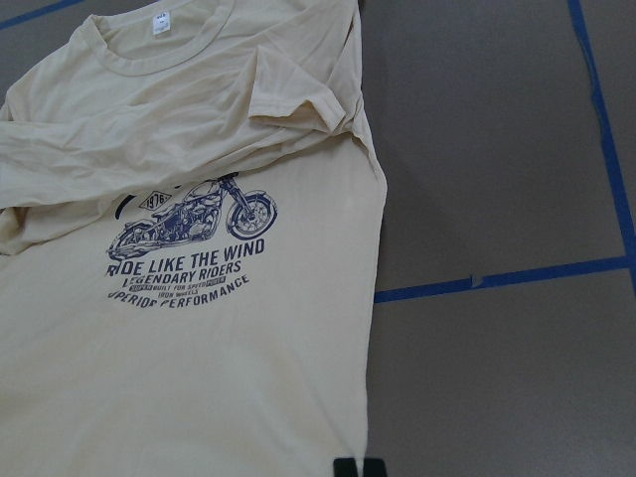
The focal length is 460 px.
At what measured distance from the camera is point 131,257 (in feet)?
1.55

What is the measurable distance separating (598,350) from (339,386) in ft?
0.69

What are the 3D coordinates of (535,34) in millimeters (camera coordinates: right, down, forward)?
(193, -181, 409)

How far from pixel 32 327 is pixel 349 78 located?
0.41 metres

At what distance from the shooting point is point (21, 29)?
0.56 m

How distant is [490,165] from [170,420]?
0.36 m

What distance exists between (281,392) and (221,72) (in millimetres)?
323

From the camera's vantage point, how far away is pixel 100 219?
0.49 meters

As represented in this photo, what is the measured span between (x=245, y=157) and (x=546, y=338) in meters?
0.32

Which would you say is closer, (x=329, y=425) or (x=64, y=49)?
(x=329, y=425)

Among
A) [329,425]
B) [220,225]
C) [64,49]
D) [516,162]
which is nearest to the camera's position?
[329,425]

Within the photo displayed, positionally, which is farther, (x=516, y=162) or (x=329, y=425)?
(x=516, y=162)

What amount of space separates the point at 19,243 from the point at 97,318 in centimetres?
14.6

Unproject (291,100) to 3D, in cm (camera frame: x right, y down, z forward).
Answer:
(-2.7, -13.5, 45.4)

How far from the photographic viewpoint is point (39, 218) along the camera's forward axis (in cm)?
51.1

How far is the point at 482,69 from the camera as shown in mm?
417

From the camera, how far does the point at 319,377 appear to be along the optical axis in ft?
1.25

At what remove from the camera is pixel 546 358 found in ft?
1.23

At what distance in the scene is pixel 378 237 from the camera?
41.2 centimetres

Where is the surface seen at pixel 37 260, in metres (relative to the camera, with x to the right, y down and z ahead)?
(-0.308, 0.026, 0.502)

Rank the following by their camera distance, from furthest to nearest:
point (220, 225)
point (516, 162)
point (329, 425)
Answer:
point (220, 225) > point (516, 162) > point (329, 425)

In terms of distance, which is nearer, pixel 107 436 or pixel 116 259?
pixel 107 436

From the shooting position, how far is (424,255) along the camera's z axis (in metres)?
0.41
